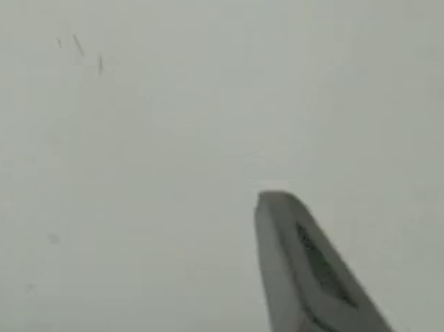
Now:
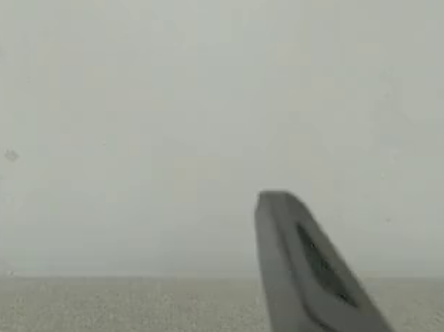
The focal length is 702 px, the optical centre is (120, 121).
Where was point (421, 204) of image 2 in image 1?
out of view
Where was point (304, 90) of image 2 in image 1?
[340, 202]
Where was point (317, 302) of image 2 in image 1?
on the gripper
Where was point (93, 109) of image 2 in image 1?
[135, 201]
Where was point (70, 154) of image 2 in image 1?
[109, 243]
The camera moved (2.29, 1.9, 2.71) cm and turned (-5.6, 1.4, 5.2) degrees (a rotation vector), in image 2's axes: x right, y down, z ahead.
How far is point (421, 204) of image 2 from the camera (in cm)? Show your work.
Same point in image 1: out of view, so can't triangulate
Depth by eye ~ 58.4 cm
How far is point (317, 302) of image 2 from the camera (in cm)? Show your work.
Same point in image 1: it moves with the camera, so can't triangulate
Depth by eye ~ 8.2 cm
